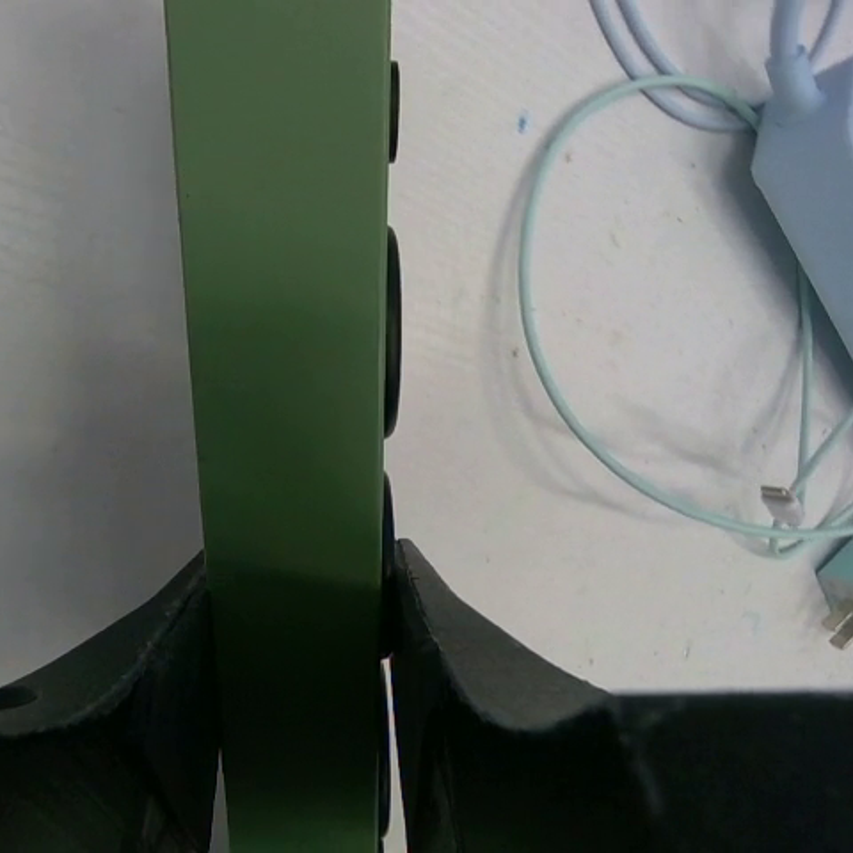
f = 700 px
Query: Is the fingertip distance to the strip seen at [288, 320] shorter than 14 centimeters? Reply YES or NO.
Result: YES
